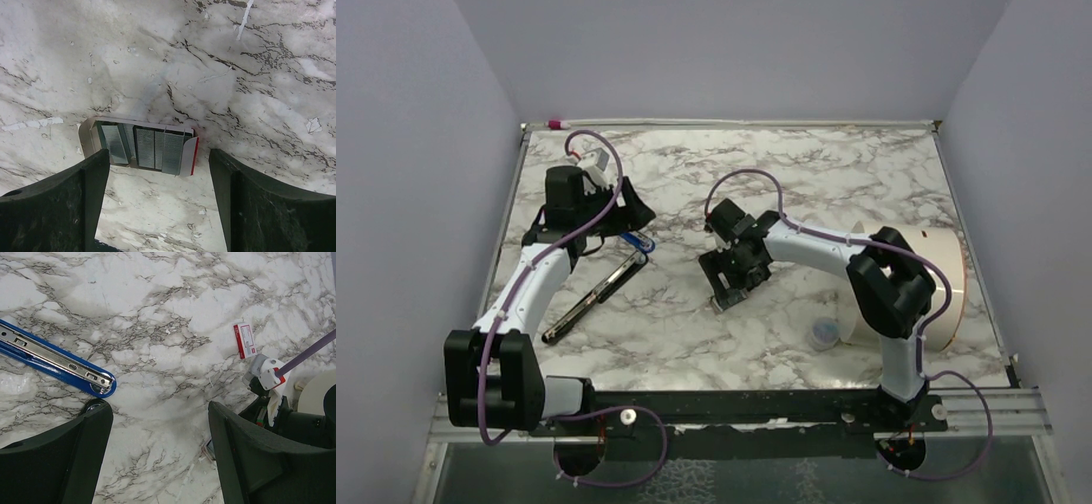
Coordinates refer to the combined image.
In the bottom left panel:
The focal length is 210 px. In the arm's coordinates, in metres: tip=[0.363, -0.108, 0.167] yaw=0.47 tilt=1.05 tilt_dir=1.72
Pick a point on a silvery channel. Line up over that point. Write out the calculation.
Silvery channel: pixel (58, 359)
Where the gripper would land: (109, 403)
Gap right in the picture ~ -0.065 m
Gap up in the picture ~ 0.050 m
Picture right, in the arm's axes = (cos(yaw), sin(yaw)) = (cos(0.47), sin(0.47)) = (0.892, 0.453)
Picture up, in the arm's axes = (-sin(yaw), cos(yaw)) = (-0.453, 0.892)
Move = gap right * picture right + gap up * picture up = -0.065 * (0.892, 0.453) + 0.050 * (-0.453, 0.892) = (-0.081, 0.015) m
Target = tip + move = (0.363, -0.108) + (-0.081, 0.015) = (0.282, -0.093) m
Distance to move = sqrt((-0.081)**2 + 0.015**2) = 0.082 m
Lined up before the move (within 0.02 m)? 0.082 >= 0.02, so no
